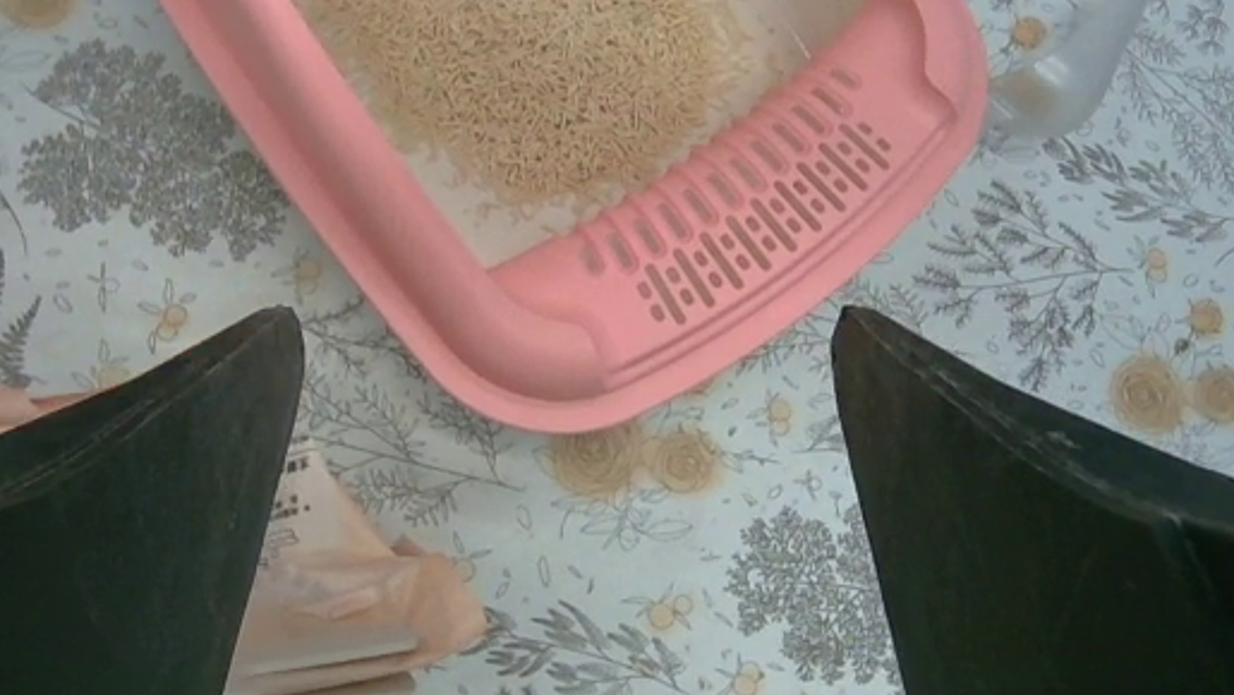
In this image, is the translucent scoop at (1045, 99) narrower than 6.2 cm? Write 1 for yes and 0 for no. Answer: 1
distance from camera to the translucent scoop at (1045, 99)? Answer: 44 cm
